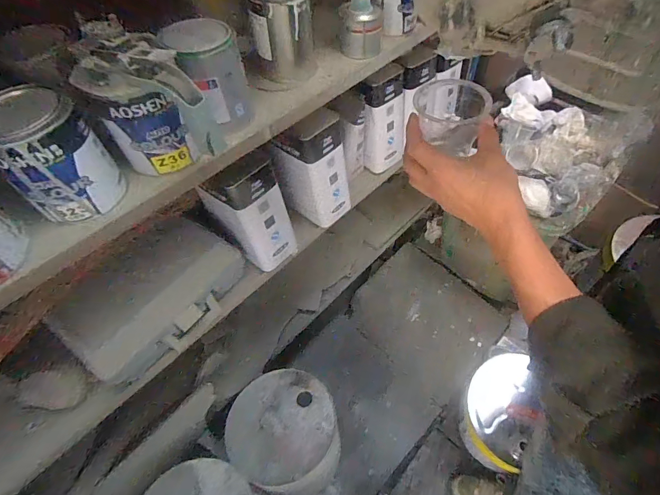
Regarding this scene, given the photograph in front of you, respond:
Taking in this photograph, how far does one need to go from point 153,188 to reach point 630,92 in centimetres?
117.5

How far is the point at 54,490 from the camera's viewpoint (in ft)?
2.870

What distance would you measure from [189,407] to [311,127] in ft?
2.573

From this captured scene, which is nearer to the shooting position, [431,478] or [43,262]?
[43,262]

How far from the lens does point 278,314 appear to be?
124.5cm

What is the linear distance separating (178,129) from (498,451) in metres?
0.923

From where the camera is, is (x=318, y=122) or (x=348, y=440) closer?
(x=318, y=122)

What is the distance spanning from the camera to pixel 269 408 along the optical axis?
98.4cm

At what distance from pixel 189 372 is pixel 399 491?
712mm

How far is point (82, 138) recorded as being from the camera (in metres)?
0.478

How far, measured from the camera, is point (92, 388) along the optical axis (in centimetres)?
74.8

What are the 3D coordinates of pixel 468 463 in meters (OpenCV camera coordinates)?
(0.434, 0.665, 1.136)

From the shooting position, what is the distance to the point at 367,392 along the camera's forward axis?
133.5 cm

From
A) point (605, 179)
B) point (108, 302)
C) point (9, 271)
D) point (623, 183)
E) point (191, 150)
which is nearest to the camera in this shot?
point (9, 271)

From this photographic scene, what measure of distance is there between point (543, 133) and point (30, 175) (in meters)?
1.124

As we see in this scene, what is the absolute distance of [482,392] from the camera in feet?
3.111

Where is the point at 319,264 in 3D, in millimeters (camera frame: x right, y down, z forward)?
(-28, 57, 1323)

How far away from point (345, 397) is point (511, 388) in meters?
0.587

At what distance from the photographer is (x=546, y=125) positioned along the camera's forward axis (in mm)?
1027

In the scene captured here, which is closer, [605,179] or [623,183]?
[605,179]

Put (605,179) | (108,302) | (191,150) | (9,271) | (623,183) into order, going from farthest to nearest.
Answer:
(623,183), (605,179), (108,302), (191,150), (9,271)

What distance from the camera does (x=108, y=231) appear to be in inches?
20.71

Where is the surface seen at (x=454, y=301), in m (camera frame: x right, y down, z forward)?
(0.489, 0.210, 1.417)
